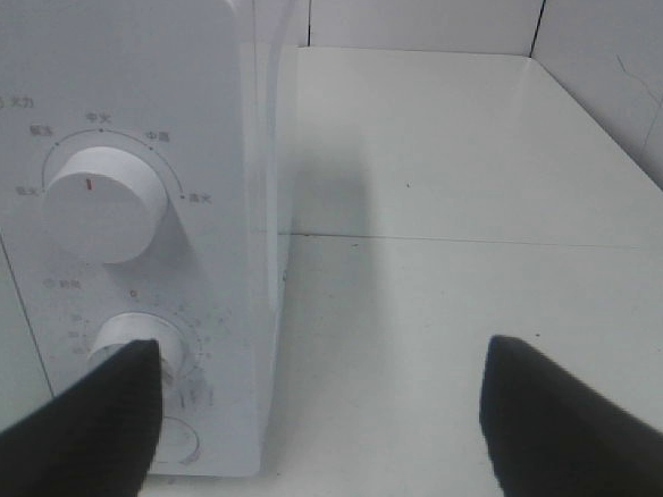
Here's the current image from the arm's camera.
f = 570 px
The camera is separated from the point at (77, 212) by 18 centimetres.
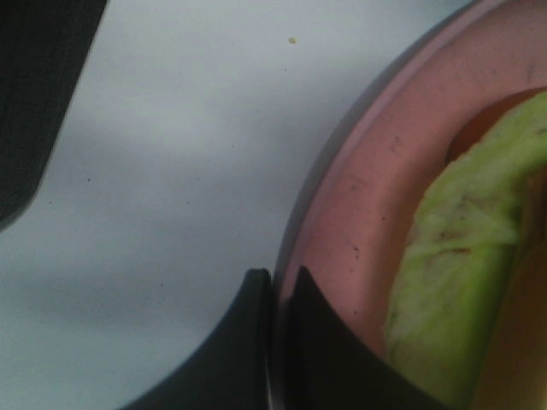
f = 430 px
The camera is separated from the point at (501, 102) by 13 centimetres.
